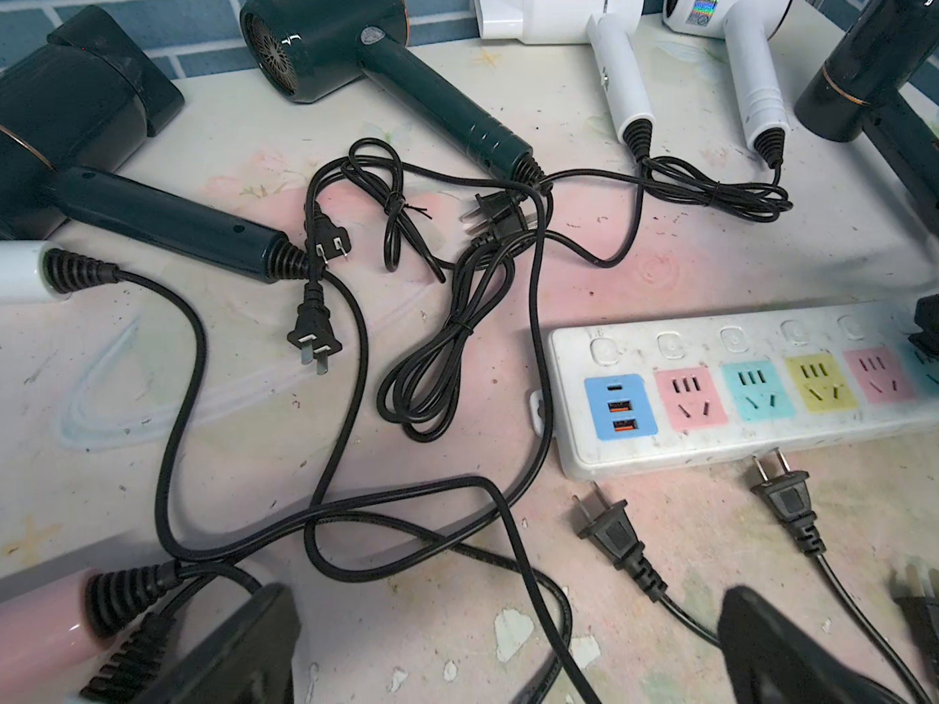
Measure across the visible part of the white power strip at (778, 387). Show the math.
Physical size ≈ 7.8 cm
Endpoints: (770, 311), (786, 448)
Apparent size = √((786 − 770)² + (448 − 311)²) = 138 px
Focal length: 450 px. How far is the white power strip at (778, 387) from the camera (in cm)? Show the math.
Distance = focal length × physical size / apparent size = 450 × 7.8 / 138 = 25.4 cm
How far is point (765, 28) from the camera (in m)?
0.44
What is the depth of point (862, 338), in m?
0.27
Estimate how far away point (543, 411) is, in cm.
25.9
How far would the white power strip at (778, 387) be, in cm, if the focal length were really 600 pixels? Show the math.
Distance = focal length × physical size / apparent size = 600 × 7.8 / 138 = 33.9 cm
